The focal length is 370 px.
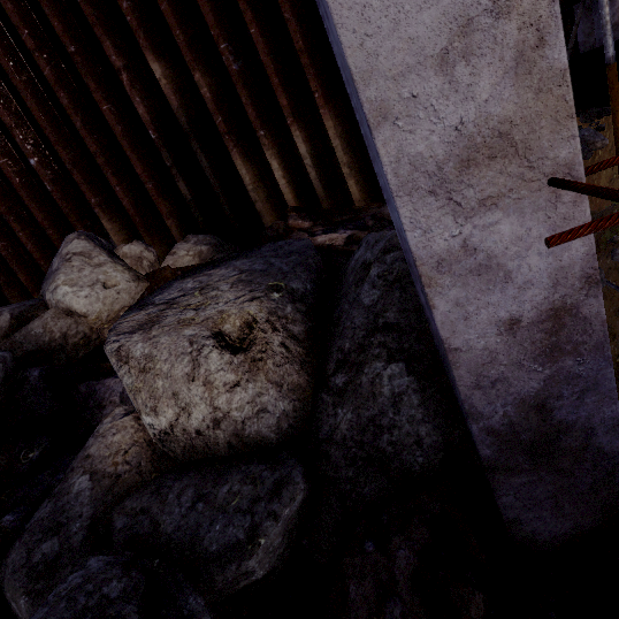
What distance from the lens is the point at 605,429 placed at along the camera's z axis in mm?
1567

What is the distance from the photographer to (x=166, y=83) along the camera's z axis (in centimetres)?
526

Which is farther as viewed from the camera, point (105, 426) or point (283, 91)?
point (283, 91)

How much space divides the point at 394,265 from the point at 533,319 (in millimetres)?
1303

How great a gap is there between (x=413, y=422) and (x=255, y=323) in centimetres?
131

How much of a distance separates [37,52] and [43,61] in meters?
0.12

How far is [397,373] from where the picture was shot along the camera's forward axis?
2385 mm

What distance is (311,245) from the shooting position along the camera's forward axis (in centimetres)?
414

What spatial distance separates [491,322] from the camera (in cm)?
140

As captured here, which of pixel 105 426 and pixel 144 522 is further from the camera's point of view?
pixel 105 426

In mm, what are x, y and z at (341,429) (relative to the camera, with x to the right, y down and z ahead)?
(209, 763, 2396)

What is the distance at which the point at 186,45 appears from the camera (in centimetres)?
503

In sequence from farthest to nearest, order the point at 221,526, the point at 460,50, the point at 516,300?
1. the point at 221,526
2. the point at 516,300
3. the point at 460,50

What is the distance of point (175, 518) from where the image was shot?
2294 millimetres

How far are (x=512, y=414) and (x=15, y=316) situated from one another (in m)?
5.02

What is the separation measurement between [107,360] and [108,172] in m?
3.27

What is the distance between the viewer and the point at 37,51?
5240 mm

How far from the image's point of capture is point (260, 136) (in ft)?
17.9

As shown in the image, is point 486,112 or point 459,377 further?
point 459,377

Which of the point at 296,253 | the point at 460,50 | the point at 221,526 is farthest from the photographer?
the point at 296,253

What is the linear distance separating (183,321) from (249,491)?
49.3 inches

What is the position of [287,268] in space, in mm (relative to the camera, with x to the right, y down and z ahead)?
(-210, -408, 3592)

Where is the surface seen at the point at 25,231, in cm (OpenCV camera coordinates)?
(-482, -135, 649)
